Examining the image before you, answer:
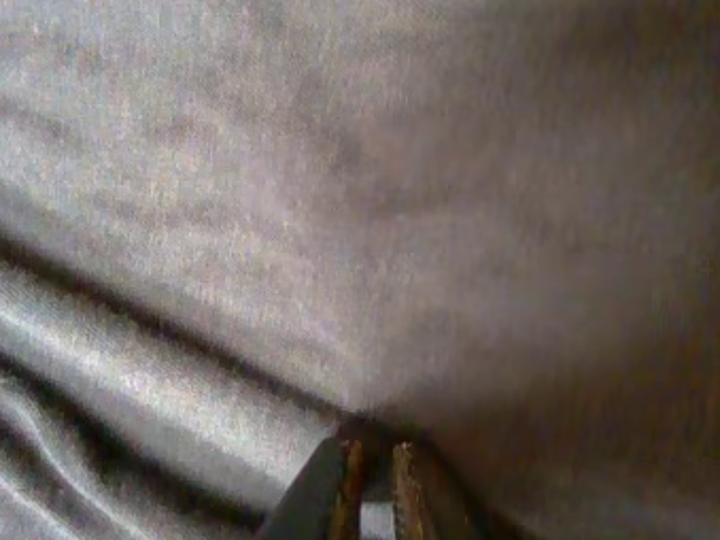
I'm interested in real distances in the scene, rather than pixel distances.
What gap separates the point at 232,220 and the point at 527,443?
52mm

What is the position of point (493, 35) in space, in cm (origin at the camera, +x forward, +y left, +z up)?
(8.0, -1.6, 2.8)

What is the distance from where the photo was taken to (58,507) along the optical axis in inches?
5.19

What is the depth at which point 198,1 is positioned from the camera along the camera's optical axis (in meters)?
0.094

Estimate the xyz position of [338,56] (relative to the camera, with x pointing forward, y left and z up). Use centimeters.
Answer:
(8.8, 0.3, 2.8)

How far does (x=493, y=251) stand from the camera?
0.087 m

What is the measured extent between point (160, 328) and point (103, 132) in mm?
32

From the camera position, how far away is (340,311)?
9.8 cm

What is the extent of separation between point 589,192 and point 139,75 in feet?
0.218

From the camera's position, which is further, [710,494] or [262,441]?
[262,441]

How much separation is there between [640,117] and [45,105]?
0.293 feet

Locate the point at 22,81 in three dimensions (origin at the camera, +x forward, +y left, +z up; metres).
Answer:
(0.111, 0.055, 0.031)

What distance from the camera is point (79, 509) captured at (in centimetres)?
12.9

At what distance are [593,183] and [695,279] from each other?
1.6 centimetres

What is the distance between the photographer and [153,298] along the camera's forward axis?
111 millimetres

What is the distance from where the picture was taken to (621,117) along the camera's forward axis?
7.7 cm

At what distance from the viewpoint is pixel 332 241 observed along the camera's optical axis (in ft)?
0.314

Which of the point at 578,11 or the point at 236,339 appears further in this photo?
the point at 236,339

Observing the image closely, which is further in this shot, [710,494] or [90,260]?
[90,260]

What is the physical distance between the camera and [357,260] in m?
0.095
